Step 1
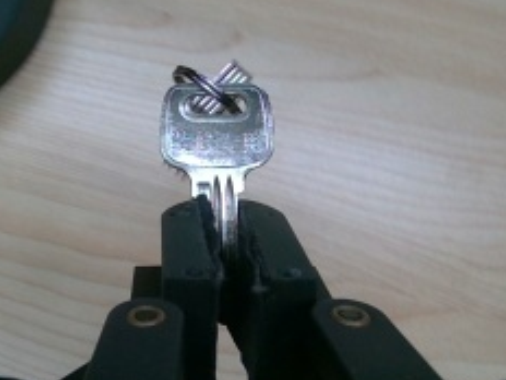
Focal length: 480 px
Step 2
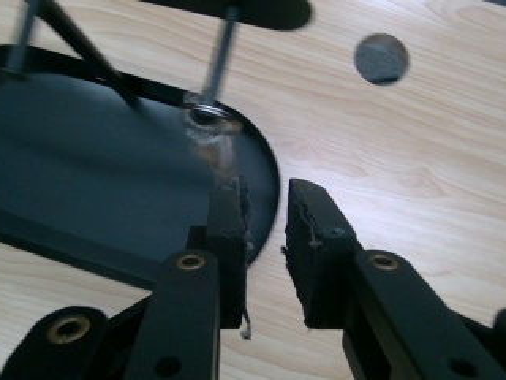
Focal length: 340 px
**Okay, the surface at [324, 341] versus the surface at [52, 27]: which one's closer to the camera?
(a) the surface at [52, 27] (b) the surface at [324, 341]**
a

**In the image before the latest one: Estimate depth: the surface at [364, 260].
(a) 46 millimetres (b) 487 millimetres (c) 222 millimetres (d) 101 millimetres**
c

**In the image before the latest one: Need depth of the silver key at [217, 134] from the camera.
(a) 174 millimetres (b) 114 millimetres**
b

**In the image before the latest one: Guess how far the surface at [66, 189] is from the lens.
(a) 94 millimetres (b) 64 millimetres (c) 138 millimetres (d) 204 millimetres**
d

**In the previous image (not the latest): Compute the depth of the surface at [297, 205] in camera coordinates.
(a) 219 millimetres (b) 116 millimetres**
a

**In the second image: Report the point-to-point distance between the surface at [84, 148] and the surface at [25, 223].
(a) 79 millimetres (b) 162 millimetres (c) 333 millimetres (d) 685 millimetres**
a

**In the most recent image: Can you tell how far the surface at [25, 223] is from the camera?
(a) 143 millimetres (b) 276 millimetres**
b

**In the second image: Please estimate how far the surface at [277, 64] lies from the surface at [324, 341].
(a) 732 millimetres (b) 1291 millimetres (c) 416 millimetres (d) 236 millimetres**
d

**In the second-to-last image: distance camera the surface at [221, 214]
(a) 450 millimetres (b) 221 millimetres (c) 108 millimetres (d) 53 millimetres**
c

